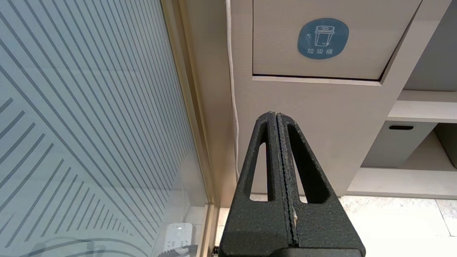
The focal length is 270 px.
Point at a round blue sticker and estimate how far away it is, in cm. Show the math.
Location: (324, 33)
Endpoints: (298, 38), (347, 38)
Size in pixels = 347 − 298 = 49 px
Real size ≈ 9.5 cm
Distance = focal length × real size ÷ size in pixels = 270 × 9.5 ÷ 49 = 52.3 cm
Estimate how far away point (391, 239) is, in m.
0.890
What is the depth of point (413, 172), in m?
1.007
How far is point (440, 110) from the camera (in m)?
0.674
